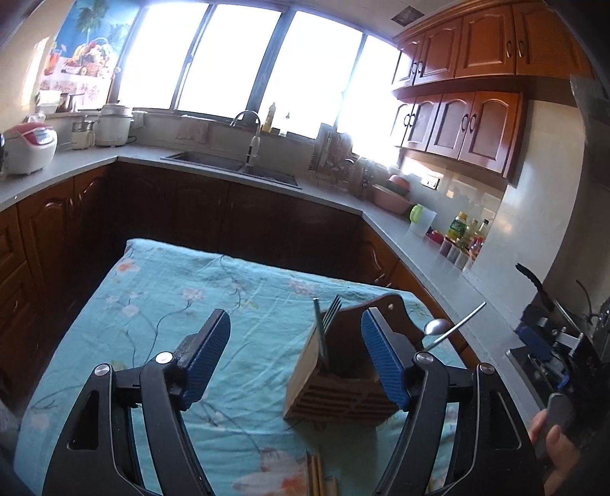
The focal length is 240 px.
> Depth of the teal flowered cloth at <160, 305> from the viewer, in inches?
13.5 inches
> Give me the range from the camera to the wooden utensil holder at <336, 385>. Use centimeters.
20.3 centimeters
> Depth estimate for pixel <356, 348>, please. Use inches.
9.5 inches
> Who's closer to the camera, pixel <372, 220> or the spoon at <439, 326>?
The spoon at <439, 326>
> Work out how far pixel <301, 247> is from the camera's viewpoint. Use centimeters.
131.2 centimeters
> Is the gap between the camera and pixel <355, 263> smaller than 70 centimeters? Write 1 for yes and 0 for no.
0
